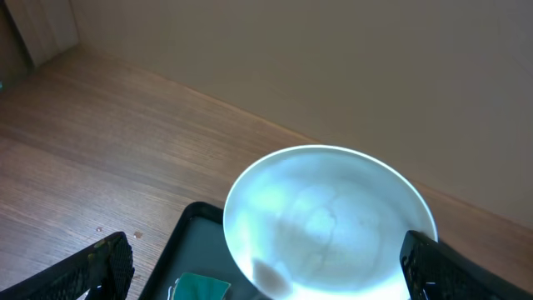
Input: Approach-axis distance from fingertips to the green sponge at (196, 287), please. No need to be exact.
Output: 0.17 metres
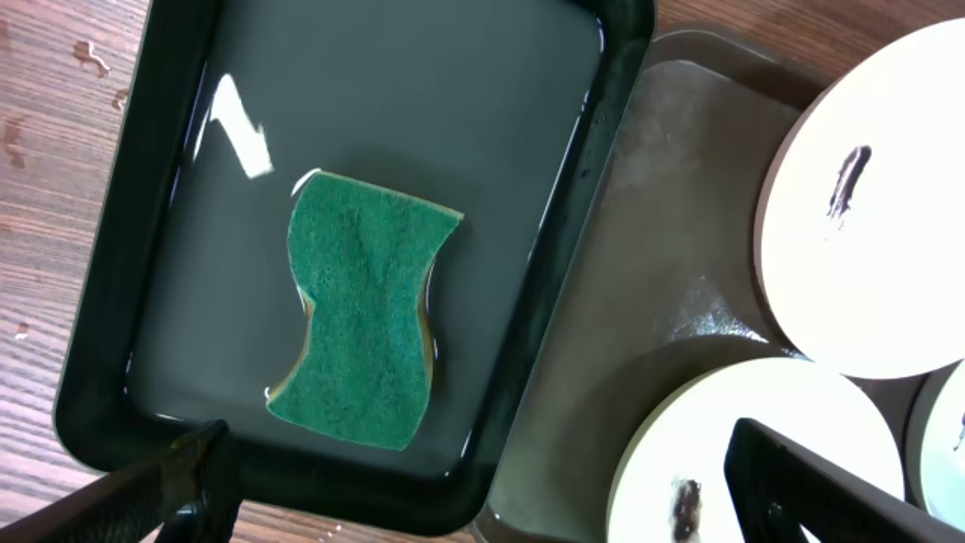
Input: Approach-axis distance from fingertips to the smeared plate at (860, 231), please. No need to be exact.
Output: 0.18 metres
